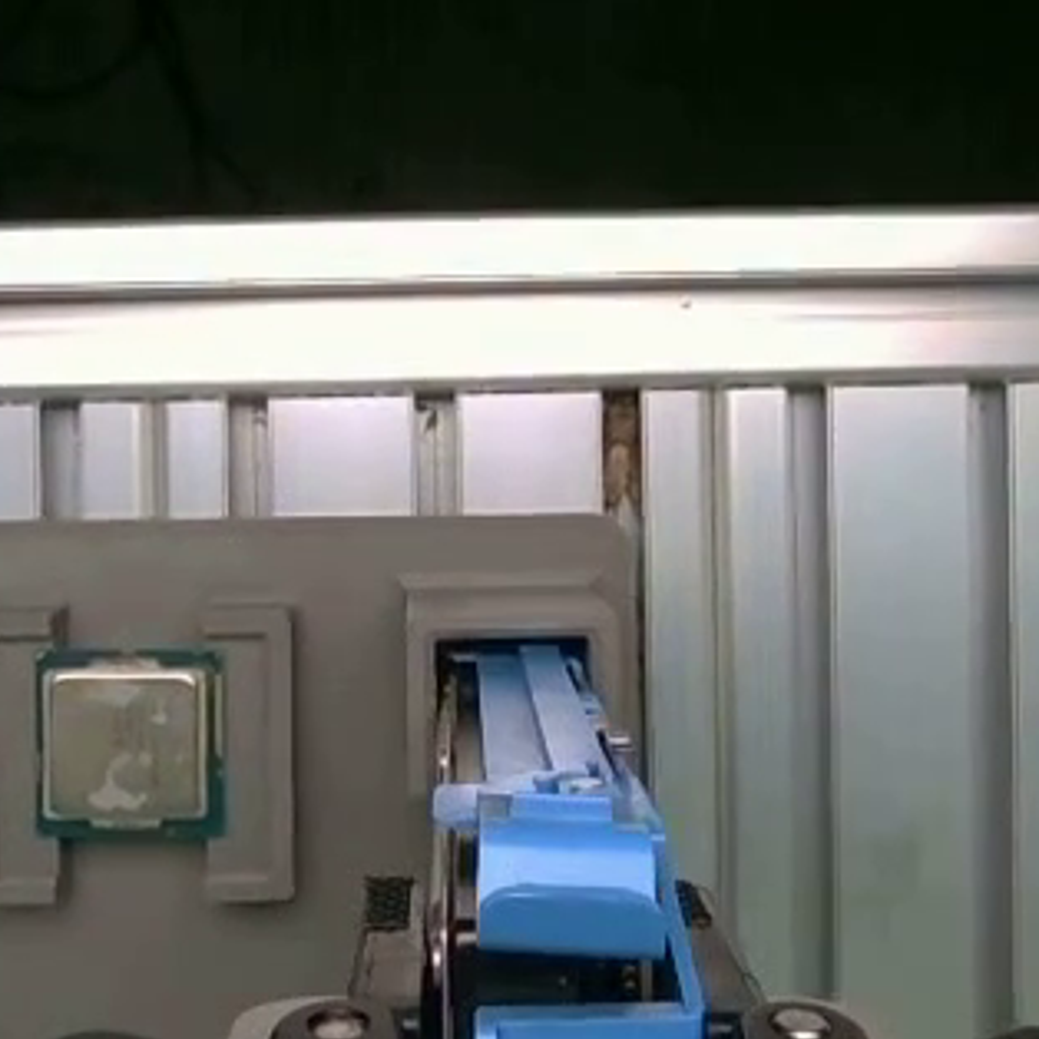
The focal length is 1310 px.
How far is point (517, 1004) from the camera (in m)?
0.12
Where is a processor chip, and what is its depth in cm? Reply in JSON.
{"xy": [130, 722], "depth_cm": 25.8}
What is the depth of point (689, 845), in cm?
28.3
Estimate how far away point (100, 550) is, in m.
0.27
